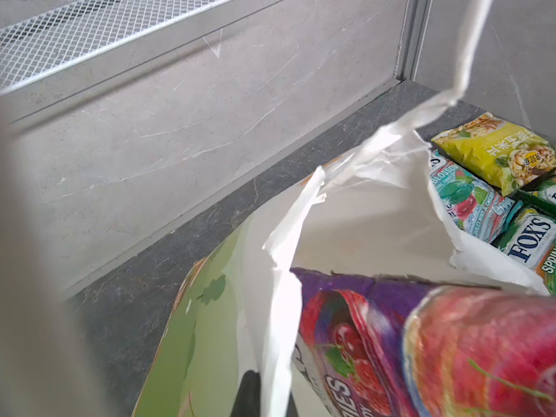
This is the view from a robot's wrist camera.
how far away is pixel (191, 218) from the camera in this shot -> 51.1 centimeters.
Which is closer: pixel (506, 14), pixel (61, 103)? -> Pixel (61, 103).
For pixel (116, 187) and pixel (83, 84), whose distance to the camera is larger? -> Pixel (116, 187).
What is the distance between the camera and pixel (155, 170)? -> 46.5 centimeters.
